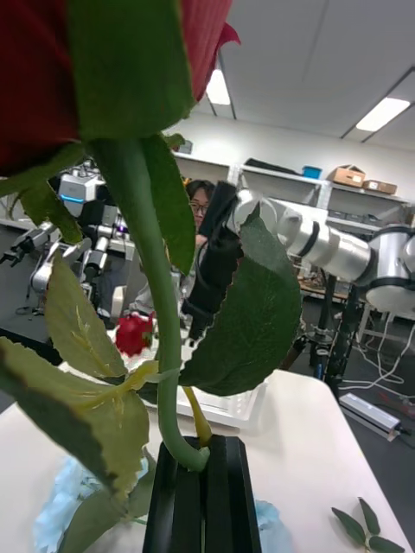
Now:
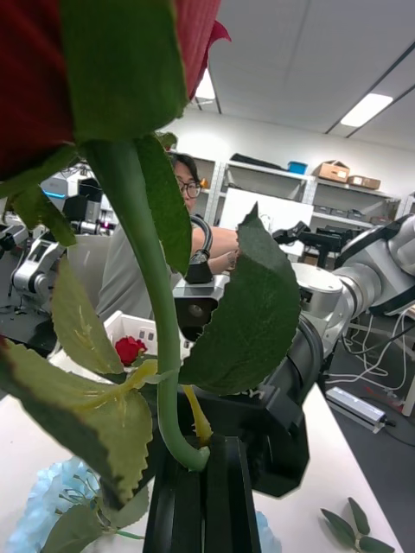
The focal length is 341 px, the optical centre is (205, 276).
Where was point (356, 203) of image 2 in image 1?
[372, 208]
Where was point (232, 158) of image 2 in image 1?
[246, 163]
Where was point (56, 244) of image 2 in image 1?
[74, 248]
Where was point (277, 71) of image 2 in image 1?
[292, 76]
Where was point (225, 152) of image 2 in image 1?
[239, 157]
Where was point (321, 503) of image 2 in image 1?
[332, 502]
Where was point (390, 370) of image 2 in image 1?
[406, 377]
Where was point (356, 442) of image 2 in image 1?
[370, 450]
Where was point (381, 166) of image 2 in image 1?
[398, 170]
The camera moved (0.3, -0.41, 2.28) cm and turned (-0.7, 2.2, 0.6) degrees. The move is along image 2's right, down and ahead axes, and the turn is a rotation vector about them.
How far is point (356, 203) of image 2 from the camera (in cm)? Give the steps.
In image 1: (372, 208)
Lens distortion: small
Without the rotation = (372, 208) rotated by (0.7, -2.2, -0.6) degrees = (356, 203)
Parallax in x = 356 - 356 = 0 px, too small to triangulate
Depth by eye ≈ 503.7 cm
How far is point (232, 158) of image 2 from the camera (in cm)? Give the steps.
In image 1: (246, 163)
Lens distortion: small
Without the rotation = (246, 163) rotated by (0.7, -2.2, -0.6) degrees = (232, 158)
Parallax in x = 232 - 232 = 0 px, too small to triangulate
Depth by eye ≈ 553.5 cm
